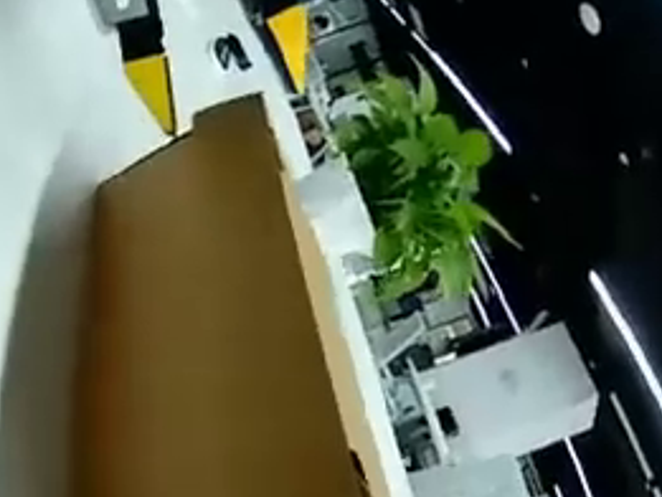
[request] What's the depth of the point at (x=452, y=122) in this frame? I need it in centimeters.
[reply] 77.2 cm.
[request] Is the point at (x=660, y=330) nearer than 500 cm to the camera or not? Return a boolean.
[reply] True
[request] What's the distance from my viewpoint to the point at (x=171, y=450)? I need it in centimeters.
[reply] 16.5 cm.
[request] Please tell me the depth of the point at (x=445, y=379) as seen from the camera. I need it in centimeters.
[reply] 530.7 cm.
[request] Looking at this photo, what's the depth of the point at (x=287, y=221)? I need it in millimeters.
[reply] 210 mm.
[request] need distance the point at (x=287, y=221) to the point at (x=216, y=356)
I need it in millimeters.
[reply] 60 mm.
